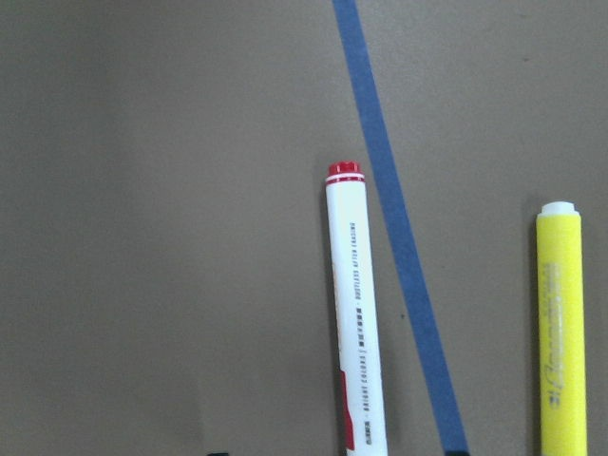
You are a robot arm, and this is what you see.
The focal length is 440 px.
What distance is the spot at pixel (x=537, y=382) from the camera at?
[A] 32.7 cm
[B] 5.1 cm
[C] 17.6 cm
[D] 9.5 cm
[C]
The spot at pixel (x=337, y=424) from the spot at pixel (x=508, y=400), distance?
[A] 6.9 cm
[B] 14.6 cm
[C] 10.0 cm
[A]
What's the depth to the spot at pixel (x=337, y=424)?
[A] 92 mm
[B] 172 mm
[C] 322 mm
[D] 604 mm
[B]
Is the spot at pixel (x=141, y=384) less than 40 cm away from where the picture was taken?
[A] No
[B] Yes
[B]
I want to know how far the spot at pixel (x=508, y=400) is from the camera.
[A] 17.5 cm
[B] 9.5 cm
[A]
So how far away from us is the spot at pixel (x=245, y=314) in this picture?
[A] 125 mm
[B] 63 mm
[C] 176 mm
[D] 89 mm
[C]
